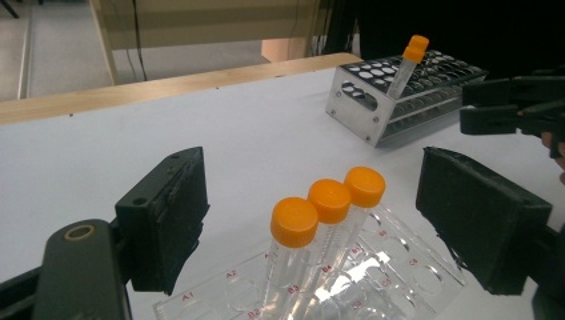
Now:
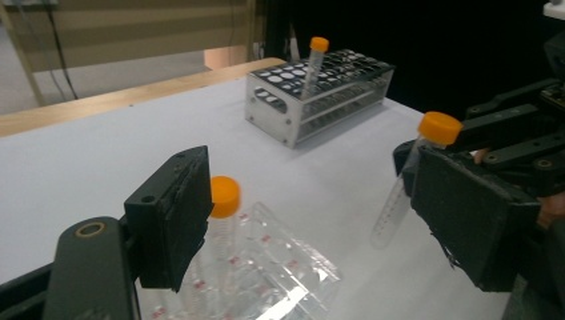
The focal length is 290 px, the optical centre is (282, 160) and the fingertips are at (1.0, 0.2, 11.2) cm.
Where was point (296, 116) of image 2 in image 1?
[386, 115]
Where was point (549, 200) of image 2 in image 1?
out of view
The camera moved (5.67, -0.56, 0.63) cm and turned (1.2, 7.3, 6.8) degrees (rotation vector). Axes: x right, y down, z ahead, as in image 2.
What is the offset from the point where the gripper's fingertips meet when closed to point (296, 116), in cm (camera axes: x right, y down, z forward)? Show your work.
Match in image 1: (386, 115)
Lens distortion: small
Without the rotation = (386, 115) rotated by (-1.2, -7.3, -6.8) degrees = (340, 113)
Parallax in x = 340 - 296 = 44 px
Pixels from centre = 340 - 282 = 58 px
Depth = (focal length · move right - pixels from centre · move ahead) / parallax = (290 · 5.67 - 58 · 0.63) / 44 = (1644.3 - 36.54) / 44 = 1607.76 / 44 = 36.5 cm
Right of the camera = (x - centre x) · depth / focal length = (296 - 282) · 36.5 / 290 = 1.8 cm
Down from the camera = (y - centre y) · depth / focal length = (116 - 160) · 36.5 / 290 = -5.5 cm
Offset = (right, down, depth) - fingertips = (1.8, -5.5, 36.5) - (1.0, 0.2, 11.2) = (0.8, -5.7, 25.3) cm
If I closed now, would that point be between the fingertips? no
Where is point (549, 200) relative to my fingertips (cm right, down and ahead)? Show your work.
Match in image 1: out of view, so can't triangulate
Estimated depth ≈ 15.9 cm
Right of the camera ≈ 14.8 cm
Down from the camera ≈ 2.3 cm
Offset = (right, down, depth) - fingertips = (14.8, 2.3, 15.9) - (1.0, 0.2, 11.2) = (13.8, 2.1, 4.7) cm
If I closed now, would that point be between the fingertips? no
